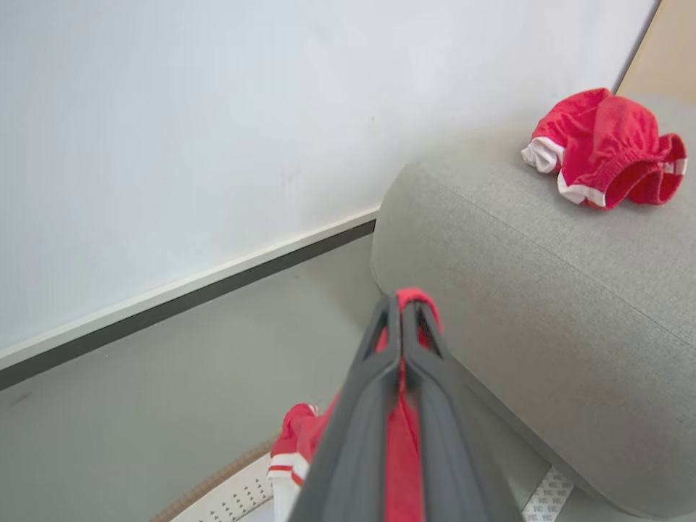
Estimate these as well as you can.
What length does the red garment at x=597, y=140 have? Approx. 0.180 m.
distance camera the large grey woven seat Approx. 0.350 m.
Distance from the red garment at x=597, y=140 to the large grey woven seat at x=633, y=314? Approx. 0.193 m.
